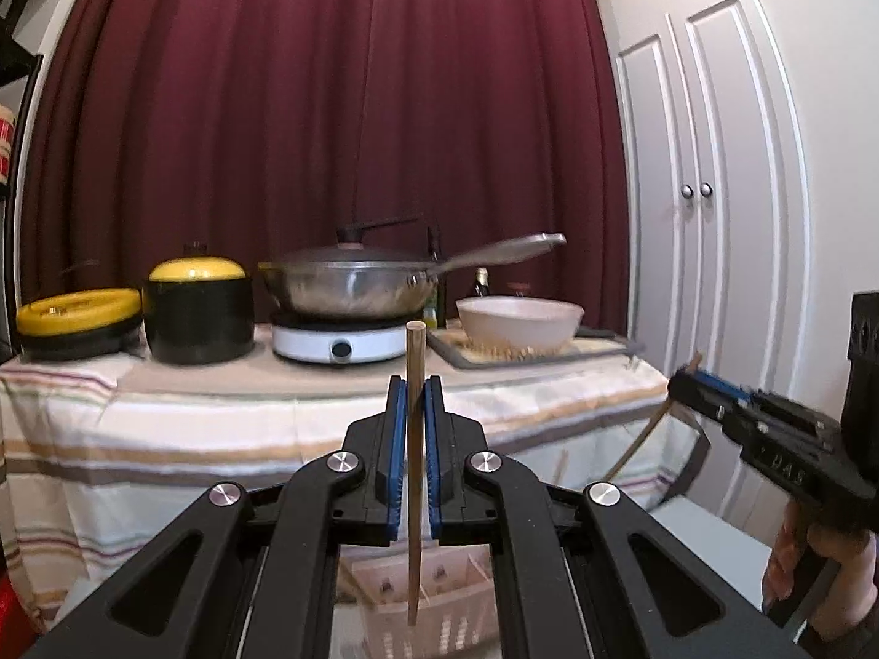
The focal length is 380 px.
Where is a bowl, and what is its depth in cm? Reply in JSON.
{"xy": [512, 323], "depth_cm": 58.8}
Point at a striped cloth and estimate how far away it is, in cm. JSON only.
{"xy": [112, 473], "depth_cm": 36.0}
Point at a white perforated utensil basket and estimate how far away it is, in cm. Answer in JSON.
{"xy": [457, 609], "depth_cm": 26.0}
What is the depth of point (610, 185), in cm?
94.6
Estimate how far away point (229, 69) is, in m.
0.819
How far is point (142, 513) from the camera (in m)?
0.375
